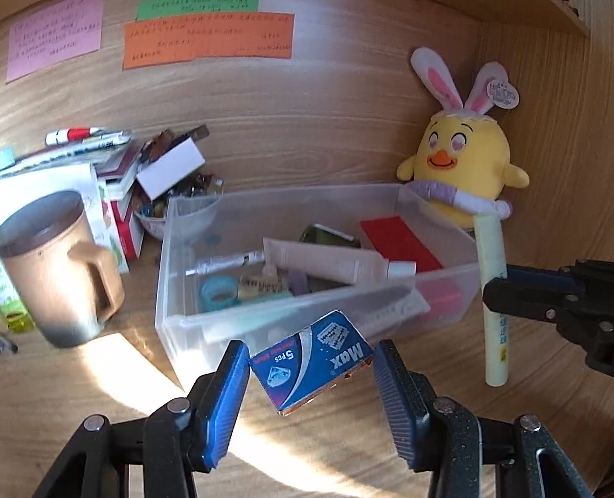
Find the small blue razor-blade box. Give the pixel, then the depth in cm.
(x=310, y=369), 11 cm
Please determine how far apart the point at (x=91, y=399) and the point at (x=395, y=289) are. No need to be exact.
about 24 cm
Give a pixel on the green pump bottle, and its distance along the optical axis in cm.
not found
